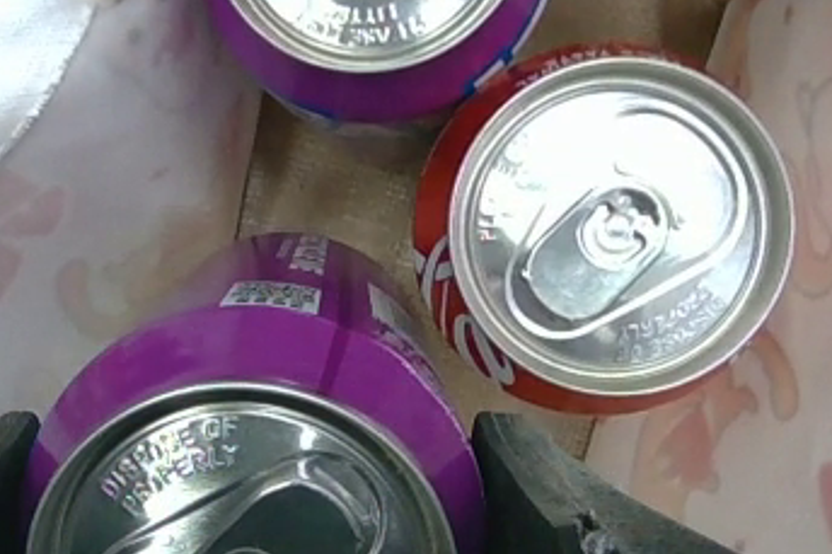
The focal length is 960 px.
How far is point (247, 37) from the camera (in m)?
0.161
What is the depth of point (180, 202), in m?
0.214
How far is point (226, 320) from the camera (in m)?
0.118
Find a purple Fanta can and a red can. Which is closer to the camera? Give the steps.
Purple Fanta can: at (255, 547), depth: about 11.0 cm
Red can: at (603, 216), depth: about 15.0 cm
Depths: 11.0 < 15.0
Answer: purple Fanta can
